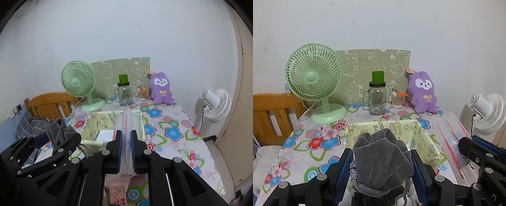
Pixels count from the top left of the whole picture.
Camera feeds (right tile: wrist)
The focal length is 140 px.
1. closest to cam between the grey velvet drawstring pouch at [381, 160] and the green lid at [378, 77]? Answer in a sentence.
Between the grey velvet drawstring pouch at [381, 160] and the green lid at [378, 77], the one that comes first in depth is the grey velvet drawstring pouch.
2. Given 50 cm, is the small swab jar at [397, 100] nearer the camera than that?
No
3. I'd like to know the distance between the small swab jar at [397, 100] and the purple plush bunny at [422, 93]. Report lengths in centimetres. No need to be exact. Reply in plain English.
Straight-line distance, the small swab jar at [397, 100] to the purple plush bunny at [422, 93]: 13 cm.
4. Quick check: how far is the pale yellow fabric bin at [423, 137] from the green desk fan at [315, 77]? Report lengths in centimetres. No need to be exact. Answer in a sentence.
The pale yellow fabric bin at [423, 137] and the green desk fan at [315, 77] sit about 38 cm from each other.
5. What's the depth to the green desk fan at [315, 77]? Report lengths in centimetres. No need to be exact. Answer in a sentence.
From the viewpoint of this photo, the green desk fan at [315, 77] is 41 cm away.
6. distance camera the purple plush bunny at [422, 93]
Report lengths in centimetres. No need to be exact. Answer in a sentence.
The camera is separated from the purple plush bunny at [422, 93] by 60 cm.
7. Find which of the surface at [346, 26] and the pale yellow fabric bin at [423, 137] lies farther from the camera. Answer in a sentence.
Looking at the surface at [346, 26] and the pale yellow fabric bin at [423, 137], the one further back is the surface at [346, 26].
